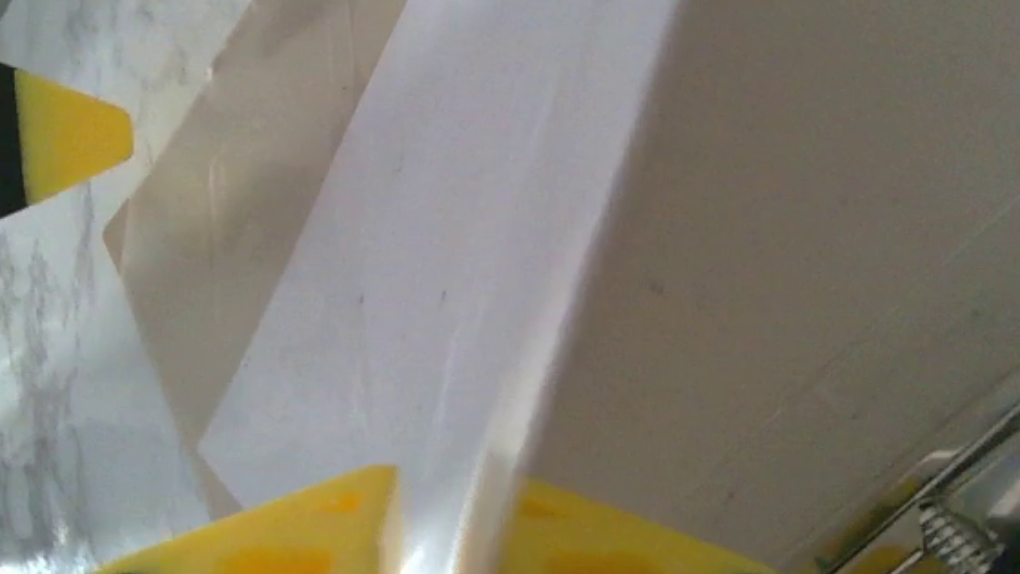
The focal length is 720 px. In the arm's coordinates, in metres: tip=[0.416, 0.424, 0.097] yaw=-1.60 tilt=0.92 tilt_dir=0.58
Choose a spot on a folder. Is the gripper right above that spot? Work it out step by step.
Folder: pixel (840, 146)
Where the gripper would land: (662, 474)
Offset right in the image ≈ 0.044 m
Offset up in the image ≈ 0.064 m
Image right, in the arm's axes = (cos(yaw), sin(yaw)) = (cos(-1.60), sin(-1.60)) = (-0.029, -1.000)
Image up, in the arm's axes = (-sin(yaw), cos(yaw)) = (1.000, -0.029)
Move = offset right × image right + offset up × image up = 0.044 × (-0.029, -1.000) + 0.064 × (1.000, -0.029) = (0.063, -0.046) m
Goal = tip + move = (0.416, 0.424) + (0.063, -0.046) = (0.479, 0.378) m
Distance to move = √(0.063² + (-0.046)²) = 0.078 m
Lined up (within 0.02 m)? 0.078 ≥ 0.02, so no
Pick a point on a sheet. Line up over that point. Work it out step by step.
Sheet: pixel (454, 221)
Where the gripper would land: (662, 474)
Offset right in the image ≈ -0.054 m
Offset up in the image ≈ 0.066 m
Image right, in the arm's axes = (cos(yaw), sin(yaw)) = (cos(-1.60), sin(-1.60)) = (-0.029, -1.000)
Image up, in the arm's axes = (-sin(yaw), cos(yaw)) = (1.000, -0.029)
Move = offset right × image right + offset up × image up = -0.054 × (-0.029, -1.000) + 0.066 × (1.000, -0.029) = (0.068, 0.052) m
Goal = tip + move = (0.416, 0.424) + (0.068, 0.052) = (0.484, 0.476) m
Distance to move = √(0.068² + 0.052²) = 0.086 m
Already lined up (within 0.02 m)? 0.086 ≥ 0.02, so no
